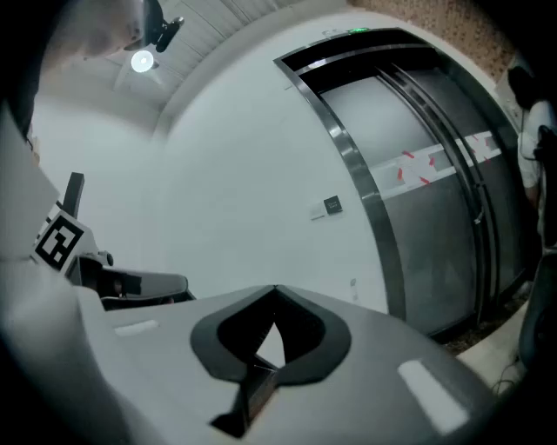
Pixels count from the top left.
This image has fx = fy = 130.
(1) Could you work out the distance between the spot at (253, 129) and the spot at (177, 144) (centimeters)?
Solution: 184.4
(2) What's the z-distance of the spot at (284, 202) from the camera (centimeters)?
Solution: 84.5
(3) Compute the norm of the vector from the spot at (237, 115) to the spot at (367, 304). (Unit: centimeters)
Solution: 192.5
